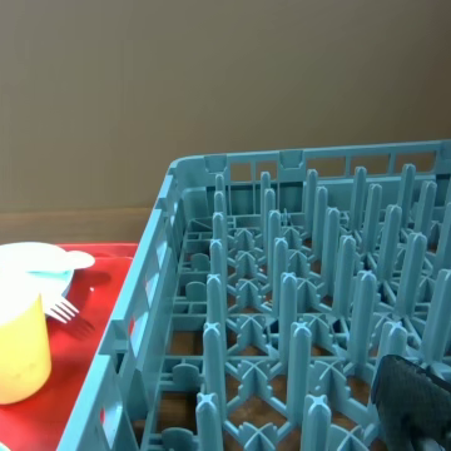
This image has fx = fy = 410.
### Guess how far the fork at (x=63, y=308) is from the lens. Answer in a sentence.
Relative to the camera, the fork at (x=63, y=308) sits at a depth of 385 millimetres.

### gripper has to go left to reach the fork at (x=63, y=308)?
Yes

